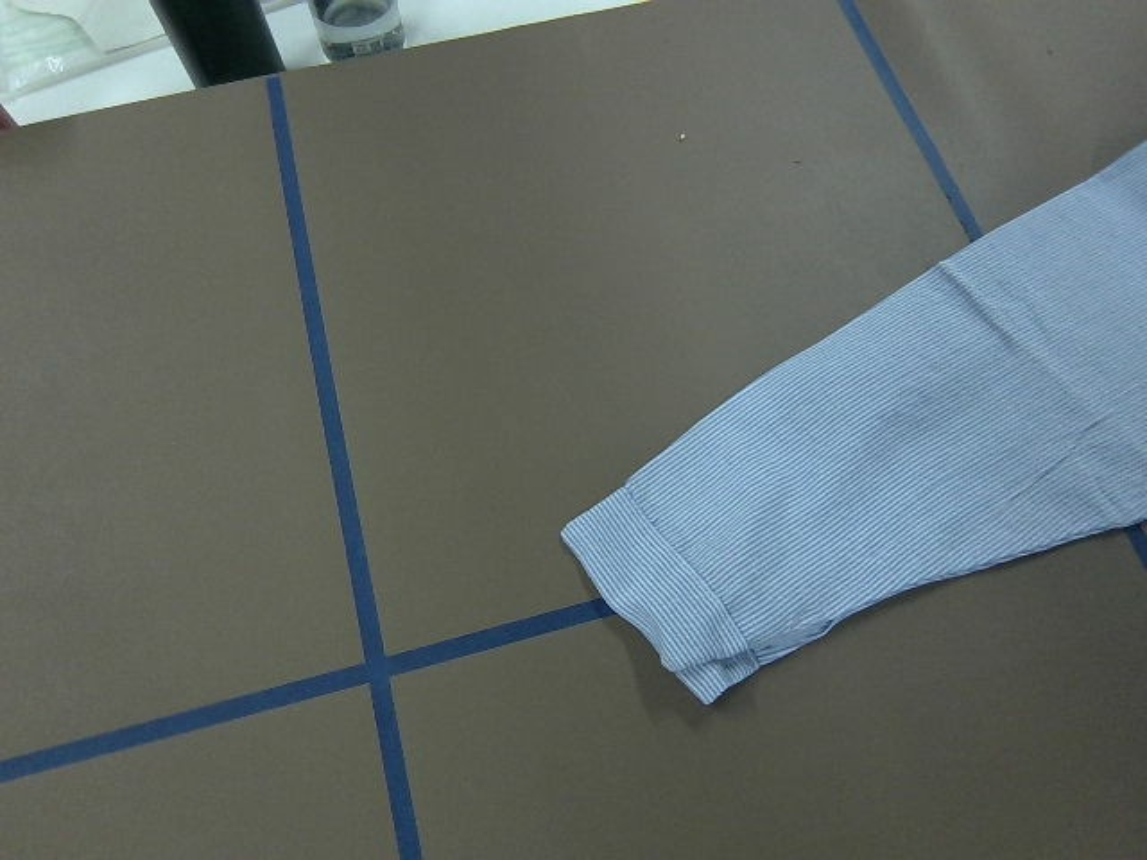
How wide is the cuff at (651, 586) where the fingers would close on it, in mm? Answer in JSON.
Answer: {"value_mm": 40}
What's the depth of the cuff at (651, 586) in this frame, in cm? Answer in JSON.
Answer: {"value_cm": 41.8}
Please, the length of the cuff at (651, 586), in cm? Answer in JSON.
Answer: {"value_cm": 11.2}
